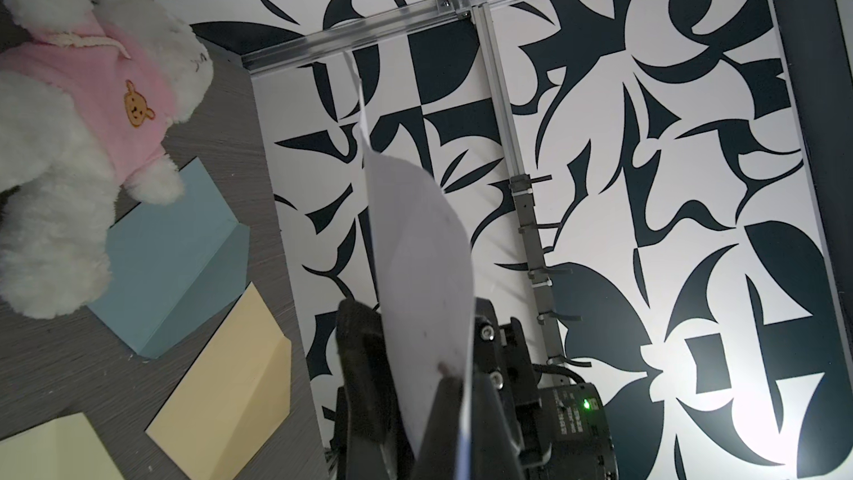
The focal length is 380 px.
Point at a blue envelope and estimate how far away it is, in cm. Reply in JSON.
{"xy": [180, 246], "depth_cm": 47.1}
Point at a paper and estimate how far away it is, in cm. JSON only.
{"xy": [229, 403], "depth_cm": 49.5}
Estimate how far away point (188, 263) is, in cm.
47.8
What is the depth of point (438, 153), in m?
0.715
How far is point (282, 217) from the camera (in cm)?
75.0
